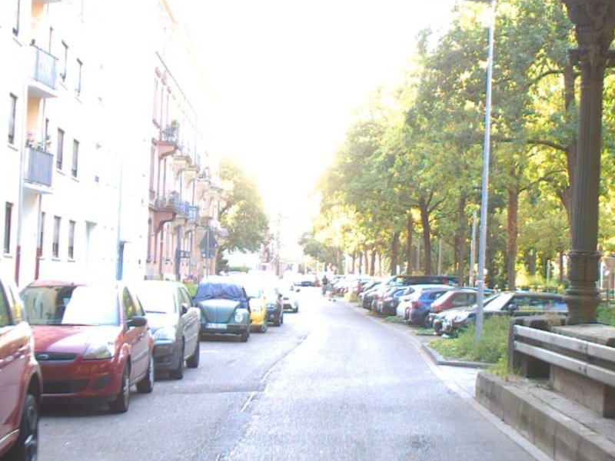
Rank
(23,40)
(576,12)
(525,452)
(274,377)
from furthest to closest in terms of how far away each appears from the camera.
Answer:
(23,40) → (274,377) → (576,12) → (525,452)

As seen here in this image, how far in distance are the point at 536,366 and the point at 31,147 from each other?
908 inches

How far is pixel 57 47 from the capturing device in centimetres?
3929

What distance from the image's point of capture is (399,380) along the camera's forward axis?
19849 mm

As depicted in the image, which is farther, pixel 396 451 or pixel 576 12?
pixel 576 12

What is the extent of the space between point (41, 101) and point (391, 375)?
19.0 metres

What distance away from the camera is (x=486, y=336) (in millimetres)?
25861

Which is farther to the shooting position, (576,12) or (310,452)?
(576,12)

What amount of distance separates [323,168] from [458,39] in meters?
35.6

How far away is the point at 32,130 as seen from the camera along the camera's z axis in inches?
1451

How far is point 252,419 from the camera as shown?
14025mm

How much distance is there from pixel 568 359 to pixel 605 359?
1686 millimetres

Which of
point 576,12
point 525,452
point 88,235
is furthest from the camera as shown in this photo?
point 88,235

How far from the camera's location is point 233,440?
1207 centimetres

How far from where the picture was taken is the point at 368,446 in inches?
454

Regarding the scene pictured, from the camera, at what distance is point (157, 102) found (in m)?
69.2

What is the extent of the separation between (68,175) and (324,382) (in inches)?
980

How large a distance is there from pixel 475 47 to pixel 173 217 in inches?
1801

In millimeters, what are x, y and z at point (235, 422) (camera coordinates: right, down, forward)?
(-783, 2005, 13505)

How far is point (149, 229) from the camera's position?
68.8 metres

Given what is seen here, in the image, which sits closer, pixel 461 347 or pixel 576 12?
pixel 576 12

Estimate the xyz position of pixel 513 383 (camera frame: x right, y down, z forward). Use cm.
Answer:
(246, 173, 1474)

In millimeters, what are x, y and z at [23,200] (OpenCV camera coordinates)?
(-7786, -757, 34216)
